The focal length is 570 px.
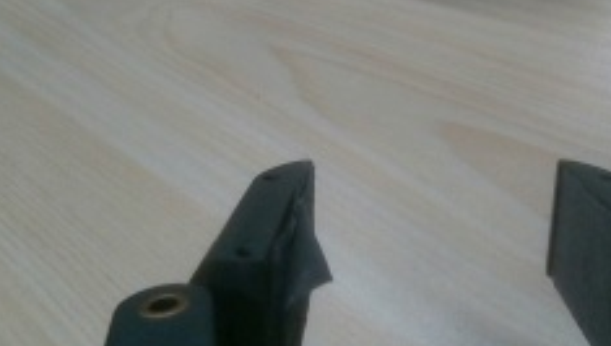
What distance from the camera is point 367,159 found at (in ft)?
0.585

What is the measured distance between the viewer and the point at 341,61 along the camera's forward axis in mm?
214

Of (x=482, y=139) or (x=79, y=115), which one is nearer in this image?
(x=482, y=139)

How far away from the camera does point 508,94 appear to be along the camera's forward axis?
0.585 feet

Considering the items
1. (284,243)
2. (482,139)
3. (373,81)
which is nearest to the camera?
(284,243)

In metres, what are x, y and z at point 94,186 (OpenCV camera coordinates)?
(-0.072, 0.004, 0.207)

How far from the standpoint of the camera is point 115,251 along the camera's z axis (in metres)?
0.184

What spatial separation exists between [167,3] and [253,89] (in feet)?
0.308

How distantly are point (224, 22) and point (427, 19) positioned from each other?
9.2 cm

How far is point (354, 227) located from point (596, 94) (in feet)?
0.286

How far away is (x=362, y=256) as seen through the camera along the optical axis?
156 mm

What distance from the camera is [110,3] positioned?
0.298 m

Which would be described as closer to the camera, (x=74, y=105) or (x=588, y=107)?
(x=588, y=107)

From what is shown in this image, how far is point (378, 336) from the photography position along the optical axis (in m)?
0.139

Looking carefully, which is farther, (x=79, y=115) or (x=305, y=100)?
(x=79, y=115)

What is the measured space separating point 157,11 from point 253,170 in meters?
0.129

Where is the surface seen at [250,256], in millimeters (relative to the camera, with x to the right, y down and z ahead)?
(-7, 10, 73)

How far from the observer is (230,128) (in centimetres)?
20.7

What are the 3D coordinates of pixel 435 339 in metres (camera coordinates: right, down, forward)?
(0.032, 0.040, 0.134)

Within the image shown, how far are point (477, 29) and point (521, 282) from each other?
10.6cm

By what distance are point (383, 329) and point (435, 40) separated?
4.53 inches

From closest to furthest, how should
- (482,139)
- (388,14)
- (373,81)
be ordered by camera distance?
(482,139) < (373,81) < (388,14)

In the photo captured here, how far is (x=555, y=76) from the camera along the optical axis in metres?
0.178
